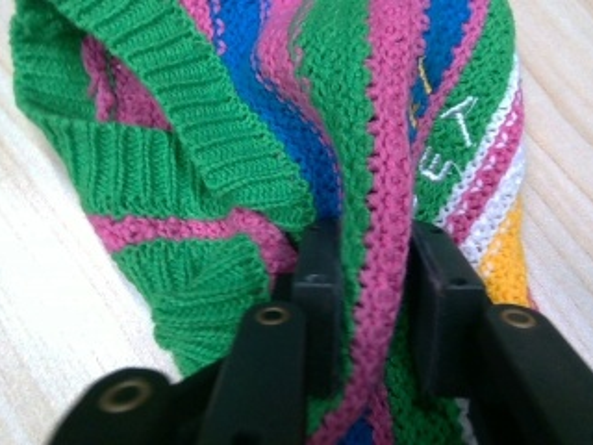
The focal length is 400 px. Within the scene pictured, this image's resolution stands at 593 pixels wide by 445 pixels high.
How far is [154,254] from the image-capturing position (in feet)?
0.311

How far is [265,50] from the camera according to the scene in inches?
3.84

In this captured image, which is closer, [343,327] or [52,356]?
[343,327]

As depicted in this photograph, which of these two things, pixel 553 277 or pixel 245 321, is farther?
pixel 553 277

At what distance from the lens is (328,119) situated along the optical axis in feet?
0.285

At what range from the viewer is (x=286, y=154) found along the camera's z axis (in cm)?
9.8

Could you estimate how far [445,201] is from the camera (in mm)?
95

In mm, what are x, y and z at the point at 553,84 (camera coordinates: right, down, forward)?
(85, -46, 125)

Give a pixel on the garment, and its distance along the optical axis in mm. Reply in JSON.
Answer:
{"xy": [375, 112], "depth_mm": 81}

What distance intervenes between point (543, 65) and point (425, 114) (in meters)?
0.066

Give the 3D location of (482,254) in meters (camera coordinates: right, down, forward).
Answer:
(0.044, 0.008, 0.091)

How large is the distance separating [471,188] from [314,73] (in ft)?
0.150

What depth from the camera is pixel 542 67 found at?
0.416 feet

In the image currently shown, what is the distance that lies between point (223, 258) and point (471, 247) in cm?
5.8

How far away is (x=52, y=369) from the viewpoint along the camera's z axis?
11.4 cm

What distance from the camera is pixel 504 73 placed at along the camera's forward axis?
94 mm

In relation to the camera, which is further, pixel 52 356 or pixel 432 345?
pixel 52 356
